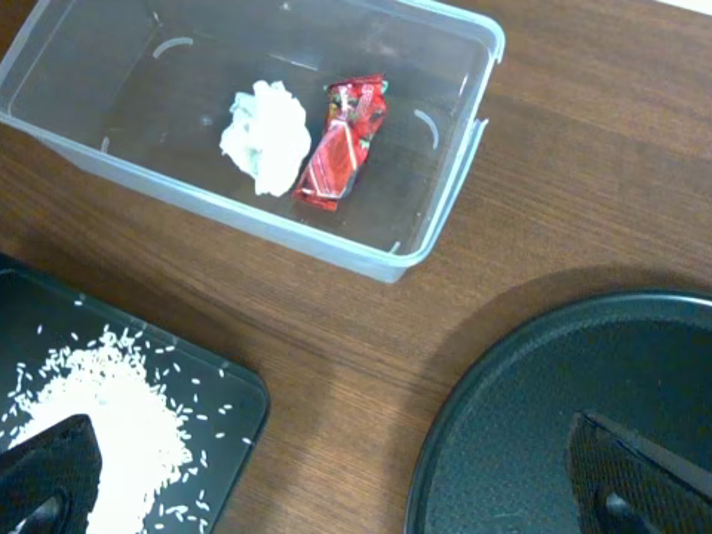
### Estimate the straight-line distance from the gripper tips to the tissue at pixel (267,140). In mm, please.
~312 millimeters

### What's the left-right and up-down distance between where the gripper is pointing and the red wrapper at pixel (356,95) (mm)?
right by 17 millimeters; up by 26 millimeters

### You're trying to reach the shallow black tray at pixel (680,362). Move left or right?
right

